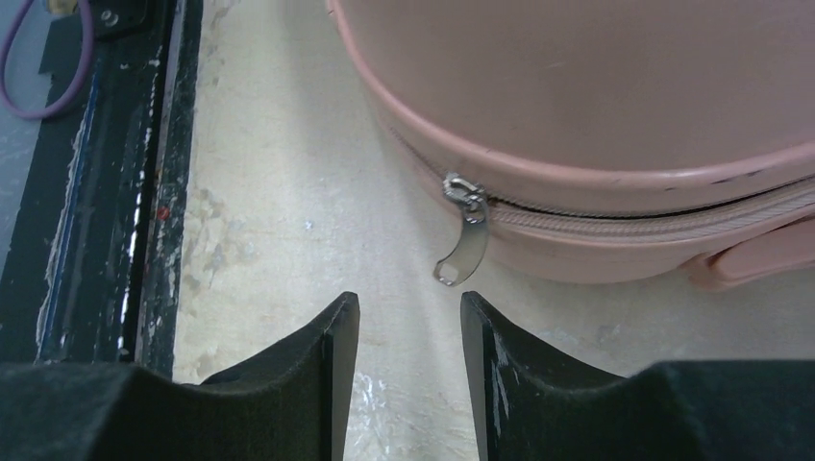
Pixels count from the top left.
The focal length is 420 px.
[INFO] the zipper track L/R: Right.
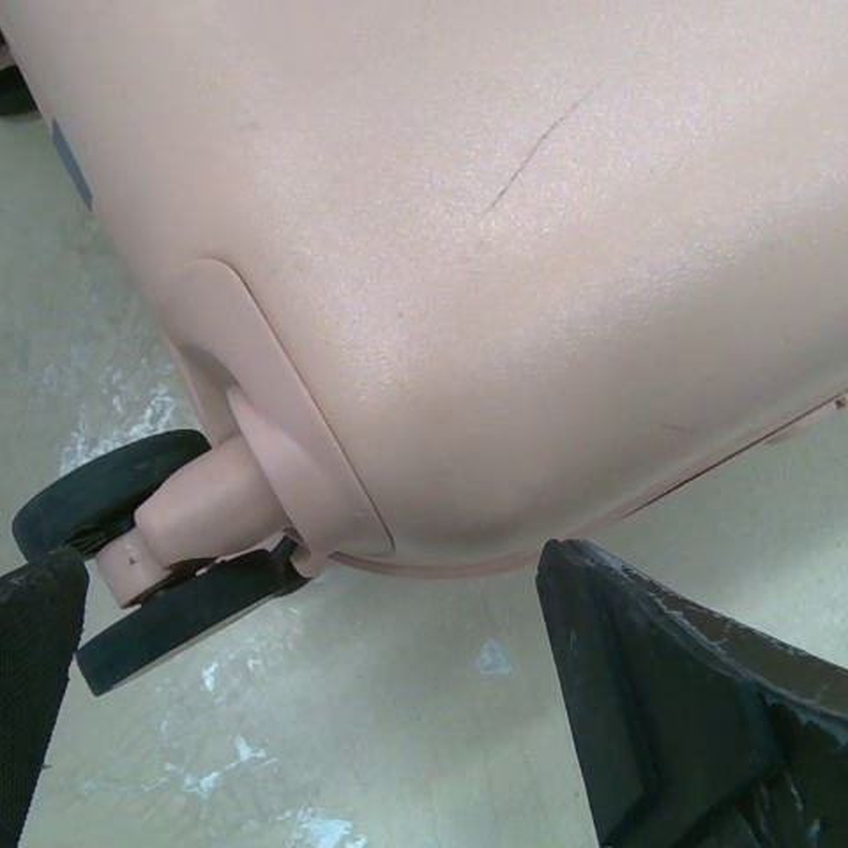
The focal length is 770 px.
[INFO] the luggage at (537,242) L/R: Right.
